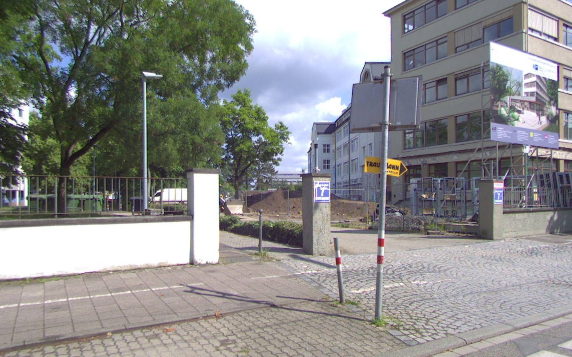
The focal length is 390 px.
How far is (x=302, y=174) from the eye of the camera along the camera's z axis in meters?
9.75

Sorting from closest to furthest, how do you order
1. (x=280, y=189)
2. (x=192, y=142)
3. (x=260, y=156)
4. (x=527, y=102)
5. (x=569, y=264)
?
(x=569, y=264) < (x=192, y=142) < (x=527, y=102) < (x=280, y=189) < (x=260, y=156)

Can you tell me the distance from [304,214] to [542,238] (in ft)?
30.2

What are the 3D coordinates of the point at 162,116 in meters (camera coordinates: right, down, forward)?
(-4.23, -2.03, 12.99)

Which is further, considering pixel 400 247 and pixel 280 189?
pixel 280 189

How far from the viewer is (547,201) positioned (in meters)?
15.8

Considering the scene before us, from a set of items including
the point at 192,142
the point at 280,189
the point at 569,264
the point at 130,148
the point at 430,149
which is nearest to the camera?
the point at 569,264

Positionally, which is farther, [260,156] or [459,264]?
[260,156]

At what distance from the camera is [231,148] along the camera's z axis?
37.2m

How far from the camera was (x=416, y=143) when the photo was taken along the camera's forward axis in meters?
45.4

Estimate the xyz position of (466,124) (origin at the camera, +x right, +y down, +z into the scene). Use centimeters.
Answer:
(1874, -535, 4288)

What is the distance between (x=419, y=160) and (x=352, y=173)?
39625 millimetres

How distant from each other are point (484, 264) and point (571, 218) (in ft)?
33.1

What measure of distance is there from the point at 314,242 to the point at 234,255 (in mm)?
2006

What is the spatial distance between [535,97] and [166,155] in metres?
17.1

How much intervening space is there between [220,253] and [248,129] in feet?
94.8

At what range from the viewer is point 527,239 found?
13547 millimetres

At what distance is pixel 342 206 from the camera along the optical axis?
109 feet

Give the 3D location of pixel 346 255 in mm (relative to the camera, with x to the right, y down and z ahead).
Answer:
(1414, 1768, 9291)

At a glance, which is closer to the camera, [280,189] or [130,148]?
[130,148]

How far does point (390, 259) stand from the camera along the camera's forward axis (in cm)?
910

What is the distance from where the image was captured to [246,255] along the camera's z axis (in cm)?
868

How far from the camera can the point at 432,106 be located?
3960 cm
